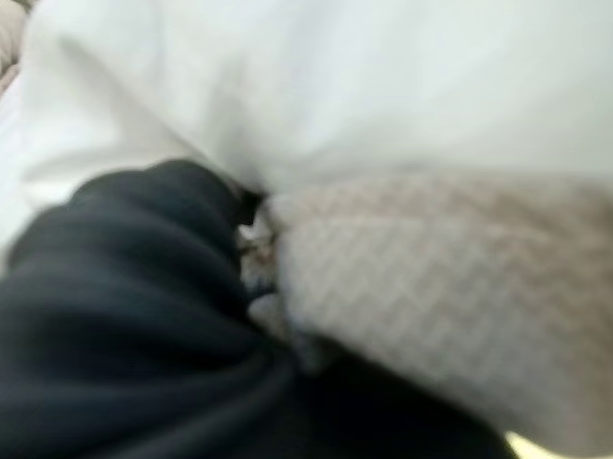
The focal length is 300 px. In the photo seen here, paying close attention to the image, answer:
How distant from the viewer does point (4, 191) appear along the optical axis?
284mm

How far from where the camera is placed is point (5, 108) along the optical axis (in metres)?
0.378

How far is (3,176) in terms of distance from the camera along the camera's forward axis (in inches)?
11.64

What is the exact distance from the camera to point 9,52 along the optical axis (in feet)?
1.548
